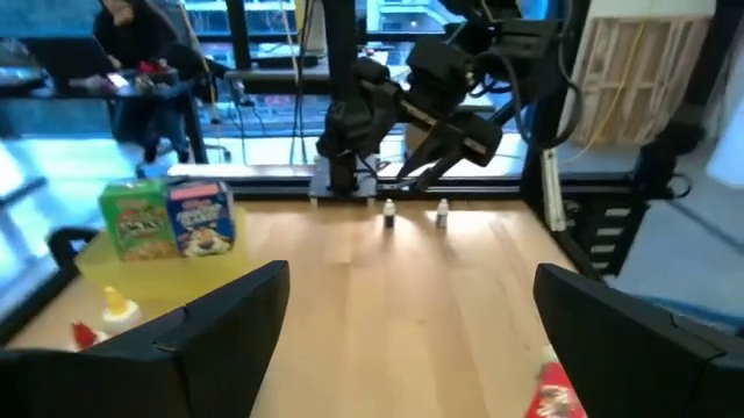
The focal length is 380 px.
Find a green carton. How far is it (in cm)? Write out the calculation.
Location: (133, 201)
Edges: (107, 226), (168, 216)
Apparent size = sqrt((168 - 107)**2 + (226 - 216)**2) = 62 px
Physical size ~ 7.9 cm
Depth = focal length * physical size / apparent size = 380 * 7.9 / 62 = 48.4 cm
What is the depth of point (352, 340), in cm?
43.4
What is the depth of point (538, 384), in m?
0.386
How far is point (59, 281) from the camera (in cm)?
50.4
